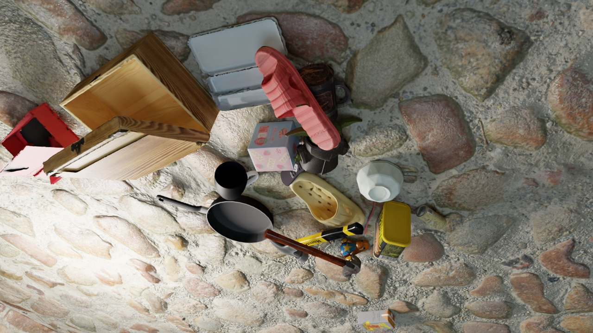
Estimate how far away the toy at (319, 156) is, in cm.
97.2
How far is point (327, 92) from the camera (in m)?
0.85
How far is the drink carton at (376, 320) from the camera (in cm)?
160.2
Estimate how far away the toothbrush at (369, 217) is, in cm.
118.4
